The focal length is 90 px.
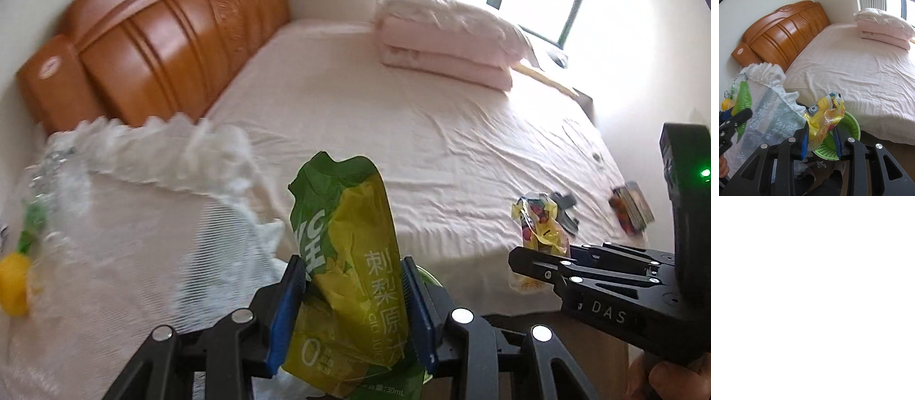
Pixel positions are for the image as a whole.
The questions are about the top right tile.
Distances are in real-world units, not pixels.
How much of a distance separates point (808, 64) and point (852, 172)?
0.826 meters

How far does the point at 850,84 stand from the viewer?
572 mm

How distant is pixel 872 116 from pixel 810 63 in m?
0.639

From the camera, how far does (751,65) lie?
1.504 ft

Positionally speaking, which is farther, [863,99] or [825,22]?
[825,22]

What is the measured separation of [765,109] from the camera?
0.960 ft

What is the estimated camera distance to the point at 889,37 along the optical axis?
0.597 meters

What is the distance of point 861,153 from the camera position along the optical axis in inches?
2.33

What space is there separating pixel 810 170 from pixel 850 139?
1.002 metres

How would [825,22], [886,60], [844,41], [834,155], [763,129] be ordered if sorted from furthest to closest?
[825,22], [844,41], [886,60], [834,155], [763,129]

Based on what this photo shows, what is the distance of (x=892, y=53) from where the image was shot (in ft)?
1.968

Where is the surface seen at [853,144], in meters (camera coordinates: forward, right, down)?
(0.072, 0.032, 0.041)

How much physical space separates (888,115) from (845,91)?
304 mm

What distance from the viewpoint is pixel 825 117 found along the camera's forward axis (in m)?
0.099

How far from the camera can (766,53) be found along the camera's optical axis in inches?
24.52

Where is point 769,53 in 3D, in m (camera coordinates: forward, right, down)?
(0.644, -0.403, -0.375)

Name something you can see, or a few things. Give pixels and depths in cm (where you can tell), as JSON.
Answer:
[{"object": "green pouch", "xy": [743, 97]}, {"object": "crumpled yellow cartoon snack wrapper", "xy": [824, 111], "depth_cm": 10.5}, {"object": "pink bed", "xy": [859, 67], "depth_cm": 61.9}, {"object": "green perforated basket", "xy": [848, 124]}]

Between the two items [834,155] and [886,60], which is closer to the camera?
[834,155]
